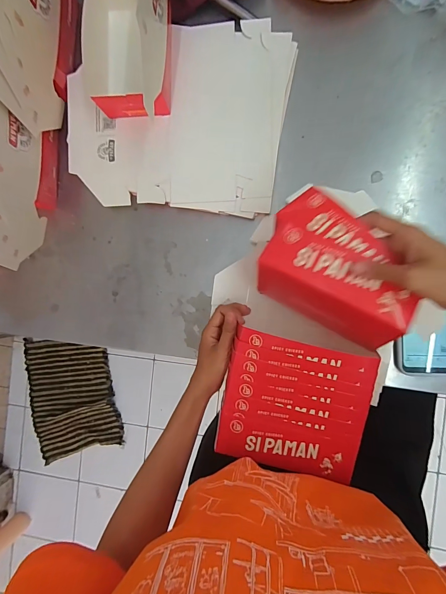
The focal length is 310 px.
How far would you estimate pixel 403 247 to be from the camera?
319 millimetres

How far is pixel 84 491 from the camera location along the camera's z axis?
1.429 meters

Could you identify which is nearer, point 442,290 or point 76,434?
point 442,290

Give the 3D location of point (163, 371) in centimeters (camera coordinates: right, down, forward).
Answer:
(-26.4, 33.1, 139.4)

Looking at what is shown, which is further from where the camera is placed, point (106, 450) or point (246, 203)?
point (106, 450)

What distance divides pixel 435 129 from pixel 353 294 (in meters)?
0.356

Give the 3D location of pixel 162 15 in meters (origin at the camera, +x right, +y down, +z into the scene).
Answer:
(-0.081, -0.376, 0.419)

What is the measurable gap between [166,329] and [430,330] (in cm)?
40.9

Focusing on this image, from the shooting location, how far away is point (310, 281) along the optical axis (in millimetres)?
360

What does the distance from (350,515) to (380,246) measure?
0.276m

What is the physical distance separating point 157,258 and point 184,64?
318 millimetres

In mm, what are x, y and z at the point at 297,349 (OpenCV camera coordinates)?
(93, 66, 392)

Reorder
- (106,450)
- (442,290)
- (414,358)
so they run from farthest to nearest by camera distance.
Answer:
(106,450) → (414,358) → (442,290)

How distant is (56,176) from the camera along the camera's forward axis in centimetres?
55.7

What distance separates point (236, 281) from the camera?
51.4 cm

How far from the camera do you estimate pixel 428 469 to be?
509 mm

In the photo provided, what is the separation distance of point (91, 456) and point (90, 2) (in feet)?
5.057

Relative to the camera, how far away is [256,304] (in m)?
0.524

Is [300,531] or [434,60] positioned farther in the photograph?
[434,60]

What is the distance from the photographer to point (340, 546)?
25.0 cm

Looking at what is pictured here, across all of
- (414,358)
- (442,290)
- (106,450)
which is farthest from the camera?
(106,450)

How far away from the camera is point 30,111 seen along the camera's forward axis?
0.453 m

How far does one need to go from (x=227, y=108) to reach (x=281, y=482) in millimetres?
529
